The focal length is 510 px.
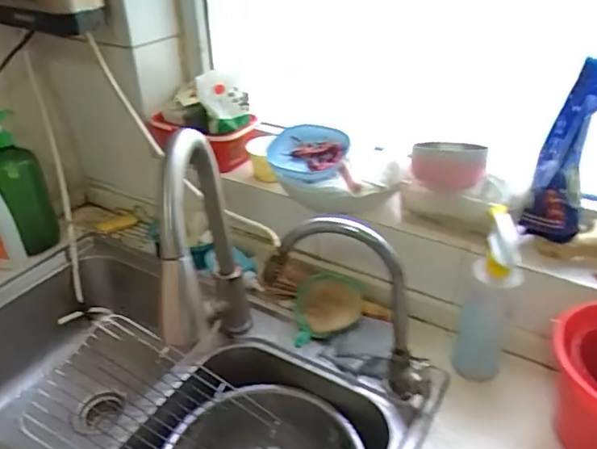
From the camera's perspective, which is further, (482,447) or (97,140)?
(97,140)

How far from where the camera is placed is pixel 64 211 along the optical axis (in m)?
1.121

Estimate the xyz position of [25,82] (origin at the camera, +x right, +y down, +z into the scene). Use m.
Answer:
(-0.548, -0.284, 1.025)

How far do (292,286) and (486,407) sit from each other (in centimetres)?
35.1

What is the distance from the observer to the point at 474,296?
0.752 m

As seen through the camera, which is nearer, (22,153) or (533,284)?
(533,284)

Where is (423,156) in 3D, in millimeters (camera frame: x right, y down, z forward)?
(191, -105, 785)

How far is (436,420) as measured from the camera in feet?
2.259

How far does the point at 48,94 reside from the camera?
3.887ft

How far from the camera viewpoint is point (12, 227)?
3.346 feet

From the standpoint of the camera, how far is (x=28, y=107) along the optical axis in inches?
41.72

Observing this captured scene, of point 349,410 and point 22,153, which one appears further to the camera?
point 22,153

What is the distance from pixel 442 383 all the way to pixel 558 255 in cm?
25.0

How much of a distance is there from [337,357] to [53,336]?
610 mm

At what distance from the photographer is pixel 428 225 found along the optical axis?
0.800 m

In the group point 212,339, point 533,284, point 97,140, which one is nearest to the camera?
point 533,284

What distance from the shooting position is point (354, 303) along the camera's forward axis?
2.825 ft

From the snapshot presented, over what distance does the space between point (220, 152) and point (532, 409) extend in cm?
65.2

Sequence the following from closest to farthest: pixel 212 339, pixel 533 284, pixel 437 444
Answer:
pixel 437 444, pixel 533 284, pixel 212 339

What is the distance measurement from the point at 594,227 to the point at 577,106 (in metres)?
0.191

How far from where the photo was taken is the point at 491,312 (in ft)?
2.500

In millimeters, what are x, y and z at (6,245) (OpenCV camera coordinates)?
(-581, 41, 1015)

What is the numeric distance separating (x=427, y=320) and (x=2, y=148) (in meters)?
0.836
